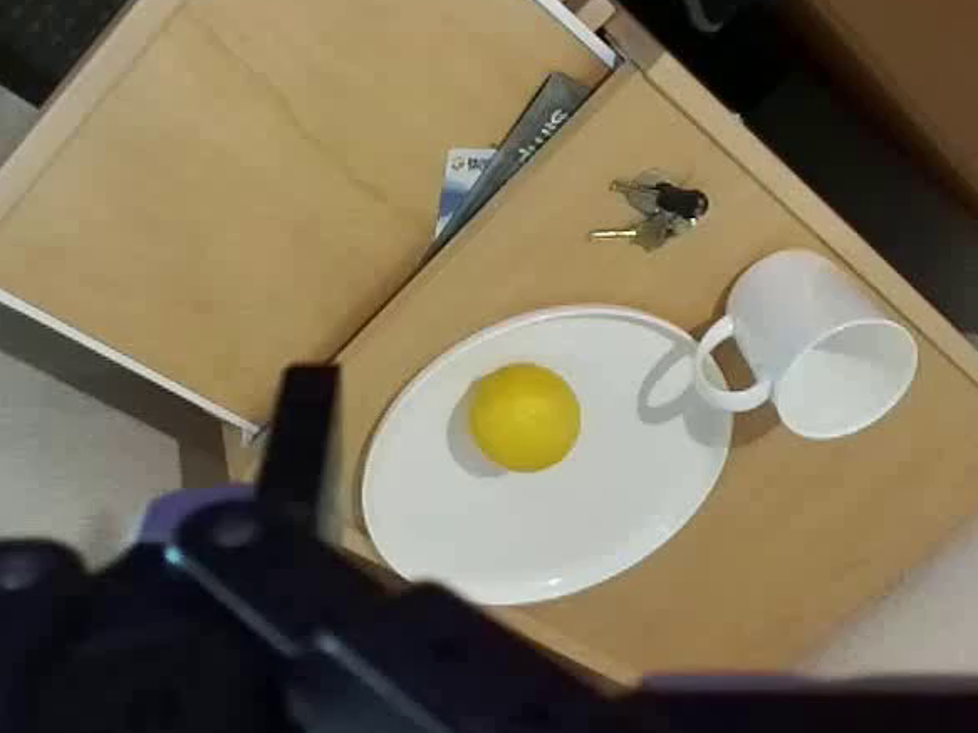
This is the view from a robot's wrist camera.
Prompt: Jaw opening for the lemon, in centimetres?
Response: 7.4 cm

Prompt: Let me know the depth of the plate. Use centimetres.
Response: 88.2 cm

